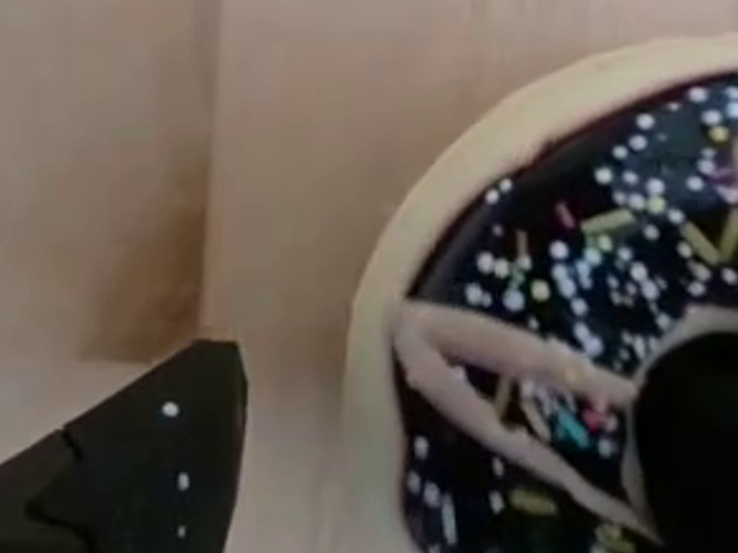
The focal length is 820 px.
The segment joining the surface at (x=410, y=135) and the dark brown donut @ (x=577, y=279) has a length of 35 mm.
The distance between the lens and the dark brown donut @ (x=577, y=279) is 80 mm.
Of the surface at (x=698, y=79) and the surface at (x=410, y=135), the shallower in depth is the surface at (x=698, y=79).
The distance from the camera to the surface at (x=317, y=29) is 103 mm.
Relative to the camera, the surface at (x=294, y=433) sits at a depth of 115 mm.
